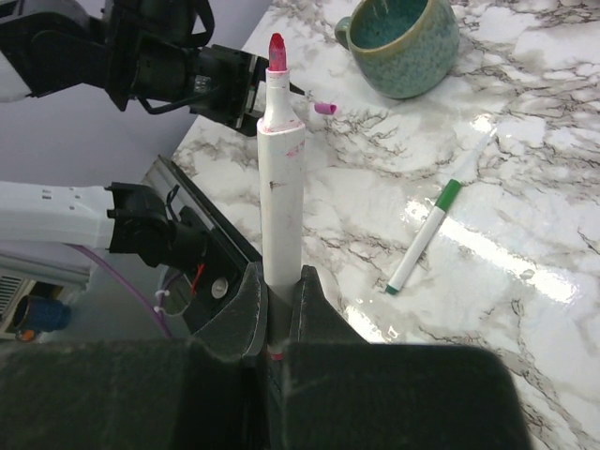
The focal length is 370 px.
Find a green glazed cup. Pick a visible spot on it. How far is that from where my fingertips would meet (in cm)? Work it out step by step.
Where the fingertips would meet: at (287, 275), depth ≈ 14.9 cm
Green glazed cup: at (400, 41), depth ≈ 33.9 cm
Forward = object depth − fingertip depth = 33.9 − 14.9 = 19.0 cm
Right of the fingertips ≈ 9.7 cm
Down from the fingertips ≈ -19.2 cm
Straight-line distance = √(forward² + right² + down²) = √(19.0² + 9.7² + (-19.2)²) = 28.7 cm
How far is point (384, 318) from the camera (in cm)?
34.8
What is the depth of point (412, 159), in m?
0.386
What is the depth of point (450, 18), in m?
0.350
